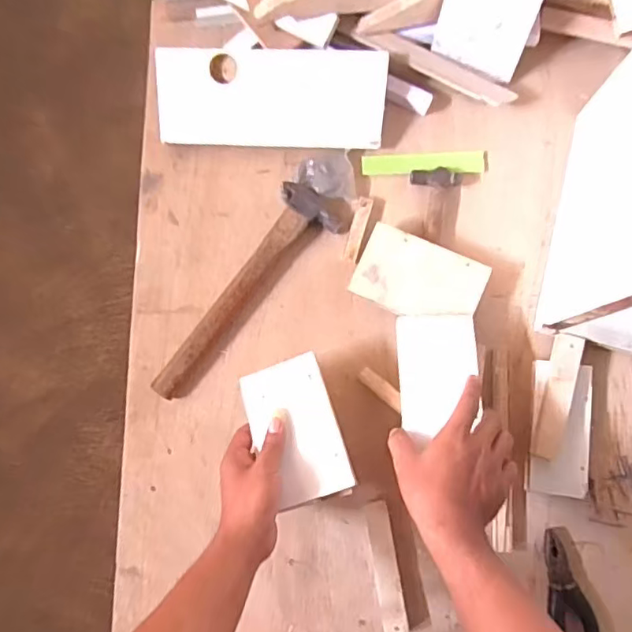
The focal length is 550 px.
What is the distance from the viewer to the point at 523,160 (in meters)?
0.690

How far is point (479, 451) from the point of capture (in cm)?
52.6

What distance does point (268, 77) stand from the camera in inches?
26.99

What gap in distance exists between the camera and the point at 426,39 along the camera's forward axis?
67.6cm

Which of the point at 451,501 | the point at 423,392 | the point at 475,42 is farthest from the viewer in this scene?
the point at 475,42

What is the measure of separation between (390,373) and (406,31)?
42.1 cm

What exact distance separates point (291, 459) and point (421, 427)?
145 millimetres

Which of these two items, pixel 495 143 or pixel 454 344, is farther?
pixel 495 143

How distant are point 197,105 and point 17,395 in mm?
983

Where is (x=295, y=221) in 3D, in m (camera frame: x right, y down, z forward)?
(-0.025, -0.115, 0.669)

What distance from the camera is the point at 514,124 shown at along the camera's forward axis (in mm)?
695

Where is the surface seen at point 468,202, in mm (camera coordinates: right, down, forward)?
(192, -143, 689)

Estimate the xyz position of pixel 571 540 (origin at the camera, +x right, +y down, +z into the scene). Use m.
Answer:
(0.285, 0.251, 0.608)

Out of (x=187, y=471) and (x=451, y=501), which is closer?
(x=451, y=501)

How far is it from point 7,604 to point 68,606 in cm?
13.7

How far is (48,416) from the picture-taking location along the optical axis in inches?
52.82

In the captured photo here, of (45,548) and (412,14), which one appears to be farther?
(45,548)

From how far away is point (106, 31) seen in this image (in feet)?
4.663

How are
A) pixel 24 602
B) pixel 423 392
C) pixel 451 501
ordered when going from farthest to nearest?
pixel 24 602
pixel 423 392
pixel 451 501

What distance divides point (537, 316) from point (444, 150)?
9.55 inches

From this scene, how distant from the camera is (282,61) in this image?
684 millimetres

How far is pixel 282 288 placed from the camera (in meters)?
0.682

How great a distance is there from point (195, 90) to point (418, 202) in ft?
1.027
